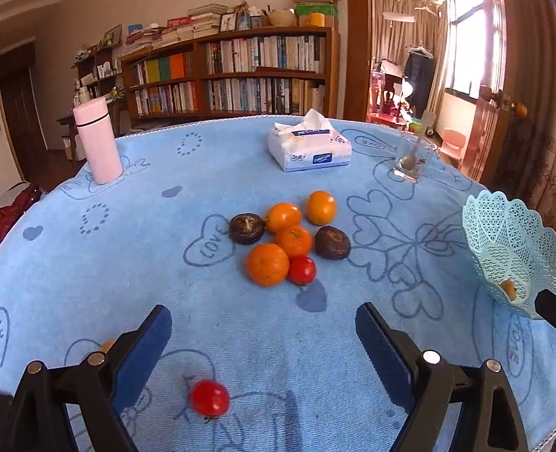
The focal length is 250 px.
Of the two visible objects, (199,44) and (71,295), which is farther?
(199,44)

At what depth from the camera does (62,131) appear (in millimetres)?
2423

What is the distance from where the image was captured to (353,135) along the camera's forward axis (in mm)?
508

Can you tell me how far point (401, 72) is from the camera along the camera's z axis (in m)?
3.587

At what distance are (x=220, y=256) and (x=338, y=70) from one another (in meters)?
1.381

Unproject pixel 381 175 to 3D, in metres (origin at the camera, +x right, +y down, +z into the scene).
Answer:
(0.179, -0.088, 0.397)

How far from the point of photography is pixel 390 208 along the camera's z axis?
0.327 meters

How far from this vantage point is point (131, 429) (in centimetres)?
11.2

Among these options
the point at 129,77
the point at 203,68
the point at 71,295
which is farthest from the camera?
the point at 129,77

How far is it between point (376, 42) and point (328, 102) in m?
4.233

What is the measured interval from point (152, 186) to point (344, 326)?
1.091 ft

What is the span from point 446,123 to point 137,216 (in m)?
4.496

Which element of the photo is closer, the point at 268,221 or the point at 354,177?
the point at 268,221

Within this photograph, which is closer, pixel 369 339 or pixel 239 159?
pixel 369 339

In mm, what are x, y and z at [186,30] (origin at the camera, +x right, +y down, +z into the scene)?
(-530, -1211, 1097)

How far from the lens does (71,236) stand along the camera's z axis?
249 mm

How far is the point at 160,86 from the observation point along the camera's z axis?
4.877 ft

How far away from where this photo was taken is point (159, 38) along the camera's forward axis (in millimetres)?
1179

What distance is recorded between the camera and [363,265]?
252mm

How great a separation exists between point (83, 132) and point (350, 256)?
45.3cm

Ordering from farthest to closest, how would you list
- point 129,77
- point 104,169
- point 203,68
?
point 129,77 > point 203,68 > point 104,169

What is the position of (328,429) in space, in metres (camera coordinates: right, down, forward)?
(0.039, 0.142, 0.129)

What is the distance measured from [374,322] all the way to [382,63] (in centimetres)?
523.5
